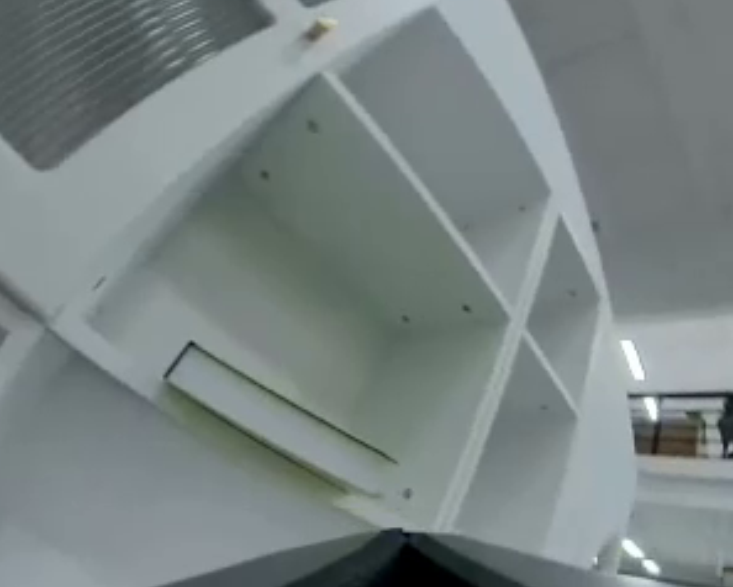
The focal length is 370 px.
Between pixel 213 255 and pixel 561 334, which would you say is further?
pixel 561 334

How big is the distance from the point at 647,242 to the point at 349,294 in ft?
14.281

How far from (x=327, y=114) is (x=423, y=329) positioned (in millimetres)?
374

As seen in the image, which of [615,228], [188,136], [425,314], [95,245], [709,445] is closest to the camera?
[95,245]

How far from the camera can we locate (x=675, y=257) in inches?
135.95

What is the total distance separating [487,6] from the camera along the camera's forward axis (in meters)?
1.381

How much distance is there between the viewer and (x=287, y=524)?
497 millimetres

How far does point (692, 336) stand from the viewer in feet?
11.842

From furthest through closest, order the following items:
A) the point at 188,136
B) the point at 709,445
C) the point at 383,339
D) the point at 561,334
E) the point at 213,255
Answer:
1. the point at 709,445
2. the point at 561,334
3. the point at 383,339
4. the point at 213,255
5. the point at 188,136

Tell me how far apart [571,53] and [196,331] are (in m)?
3.830

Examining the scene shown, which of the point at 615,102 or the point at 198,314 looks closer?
the point at 198,314

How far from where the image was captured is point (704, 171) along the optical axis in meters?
2.748

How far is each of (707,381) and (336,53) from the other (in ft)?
16.280

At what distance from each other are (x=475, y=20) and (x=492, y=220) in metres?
1.045

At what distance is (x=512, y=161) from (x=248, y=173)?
0.463 meters

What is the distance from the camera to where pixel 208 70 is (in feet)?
0.892

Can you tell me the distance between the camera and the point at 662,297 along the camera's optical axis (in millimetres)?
3834

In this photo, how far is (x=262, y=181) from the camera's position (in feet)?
1.732

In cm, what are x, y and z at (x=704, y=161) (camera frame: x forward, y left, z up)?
(269.8, -314.0, 138.2)

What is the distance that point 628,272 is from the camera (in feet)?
12.839

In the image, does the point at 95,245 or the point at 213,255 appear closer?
the point at 95,245

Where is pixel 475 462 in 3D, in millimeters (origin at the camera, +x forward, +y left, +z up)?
(406, -130, -203)

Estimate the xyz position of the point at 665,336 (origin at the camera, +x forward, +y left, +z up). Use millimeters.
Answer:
(3863, -3776, -446)
